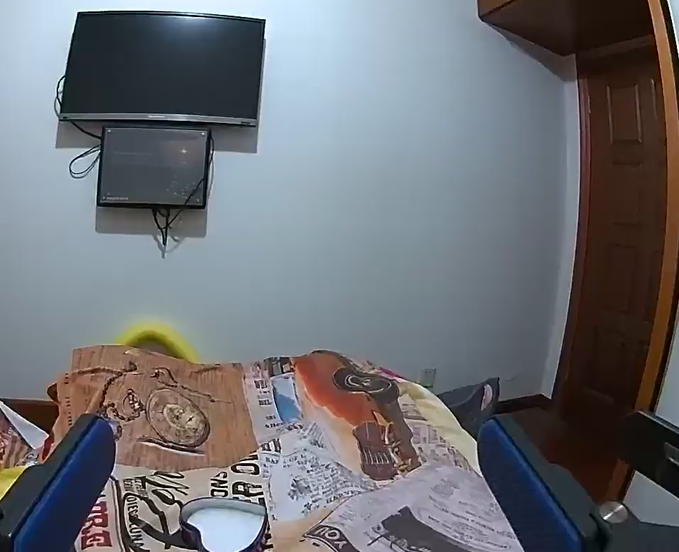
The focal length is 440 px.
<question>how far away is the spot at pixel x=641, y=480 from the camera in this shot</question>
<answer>The camera is 106.9 centimetres from the spot at pixel x=641, y=480.</answer>
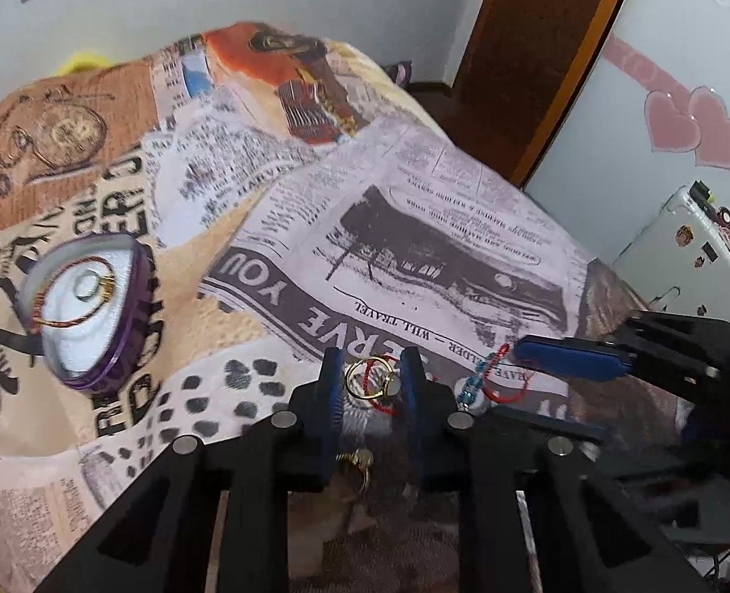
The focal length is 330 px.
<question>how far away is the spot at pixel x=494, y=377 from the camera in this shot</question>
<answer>The camera is 15.2 centimetres from the spot at pixel x=494, y=377.</answer>
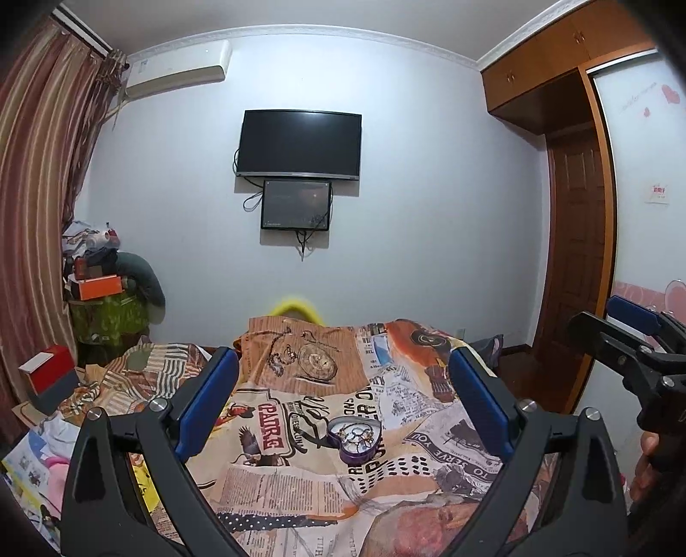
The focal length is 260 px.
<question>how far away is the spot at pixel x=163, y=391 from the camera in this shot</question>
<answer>The camera is 73.1 centimetres from the spot at pixel x=163, y=391.</answer>
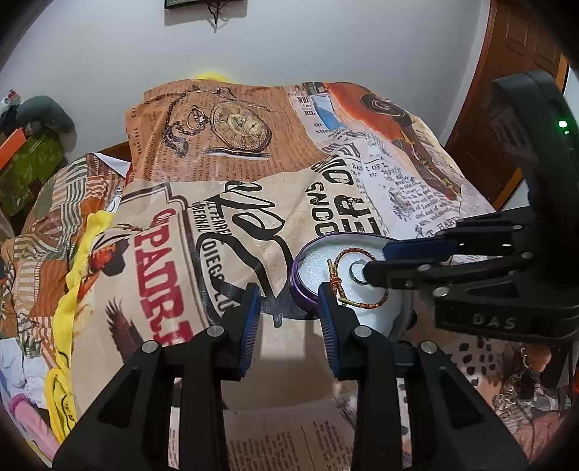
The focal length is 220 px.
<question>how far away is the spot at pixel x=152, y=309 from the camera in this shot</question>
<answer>The camera is 13.8 centimetres from the spot at pixel x=152, y=309.</answer>
